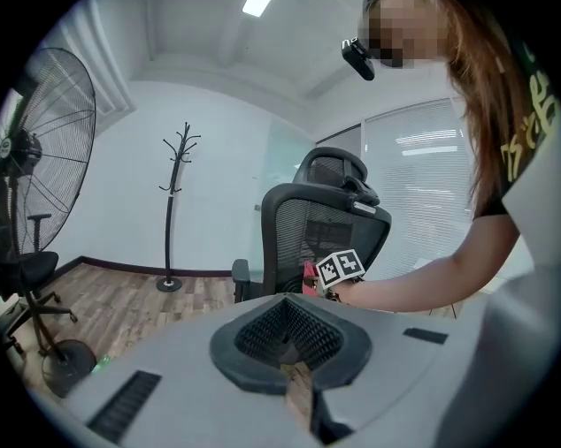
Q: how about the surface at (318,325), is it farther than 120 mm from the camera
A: No.
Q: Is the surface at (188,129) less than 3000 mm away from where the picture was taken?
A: Yes.
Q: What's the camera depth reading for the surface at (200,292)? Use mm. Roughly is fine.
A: 1222 mm.
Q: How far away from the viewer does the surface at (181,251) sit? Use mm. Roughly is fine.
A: 1398 mm.
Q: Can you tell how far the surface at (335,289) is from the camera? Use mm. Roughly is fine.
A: 276 mm.
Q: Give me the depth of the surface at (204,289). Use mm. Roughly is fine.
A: 1307 mm.
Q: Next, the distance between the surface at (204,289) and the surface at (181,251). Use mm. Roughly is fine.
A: 541 mm.
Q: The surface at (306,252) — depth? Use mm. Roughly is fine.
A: 397 mm.
